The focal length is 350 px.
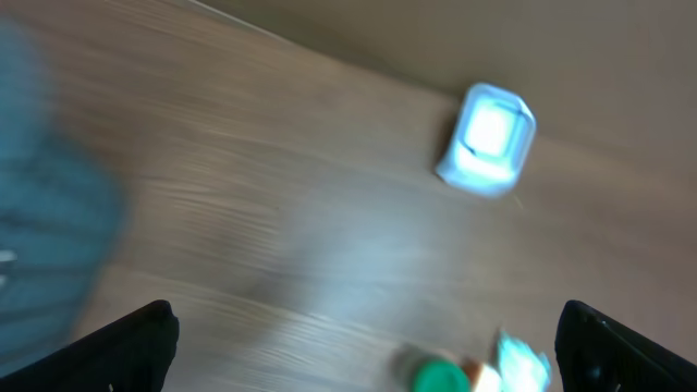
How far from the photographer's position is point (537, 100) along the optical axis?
0.535 metres

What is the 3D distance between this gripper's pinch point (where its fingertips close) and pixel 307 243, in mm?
390

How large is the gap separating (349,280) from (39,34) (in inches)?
21.24

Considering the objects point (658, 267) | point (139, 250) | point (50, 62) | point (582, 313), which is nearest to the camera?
point (582, 313)

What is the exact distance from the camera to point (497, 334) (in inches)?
19.62

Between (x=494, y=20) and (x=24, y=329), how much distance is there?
0.637m

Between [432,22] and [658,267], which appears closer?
[432,22]

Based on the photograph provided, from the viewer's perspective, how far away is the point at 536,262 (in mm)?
534

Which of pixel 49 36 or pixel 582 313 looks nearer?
pixel 582 313

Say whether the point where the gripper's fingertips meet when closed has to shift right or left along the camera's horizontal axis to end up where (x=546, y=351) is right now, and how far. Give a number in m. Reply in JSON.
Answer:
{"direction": "right", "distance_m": 0.049}

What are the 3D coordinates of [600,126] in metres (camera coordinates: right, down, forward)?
(0.395, -0.111, 0.552)

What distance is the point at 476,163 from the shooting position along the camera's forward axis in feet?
1.582

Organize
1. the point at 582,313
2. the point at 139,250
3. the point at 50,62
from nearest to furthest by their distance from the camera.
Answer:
the point at 582,313 < the point at 139,250 < the point at 50,62

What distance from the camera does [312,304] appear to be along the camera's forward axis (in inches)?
18.26

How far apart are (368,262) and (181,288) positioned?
0.243 m

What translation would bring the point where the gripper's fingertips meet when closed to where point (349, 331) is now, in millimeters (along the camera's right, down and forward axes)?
(-1, 143, 369)

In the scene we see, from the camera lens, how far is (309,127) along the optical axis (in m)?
0.517

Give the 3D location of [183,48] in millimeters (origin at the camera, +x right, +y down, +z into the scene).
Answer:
(-242, -216, 510)

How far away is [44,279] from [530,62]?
64.9 cm

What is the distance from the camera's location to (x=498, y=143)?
18.99 inches

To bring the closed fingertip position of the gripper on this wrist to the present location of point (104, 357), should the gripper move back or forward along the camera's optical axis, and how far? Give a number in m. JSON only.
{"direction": "back", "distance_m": 0.024}

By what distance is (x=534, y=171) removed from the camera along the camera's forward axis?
568 millimetres

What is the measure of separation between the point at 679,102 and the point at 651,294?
29.9 centimetres

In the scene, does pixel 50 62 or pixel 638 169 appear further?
pixel 638 169

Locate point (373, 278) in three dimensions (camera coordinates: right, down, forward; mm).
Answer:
(31, 111, 485)

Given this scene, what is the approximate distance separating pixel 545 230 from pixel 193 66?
1.912 feet

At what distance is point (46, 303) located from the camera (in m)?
0.387
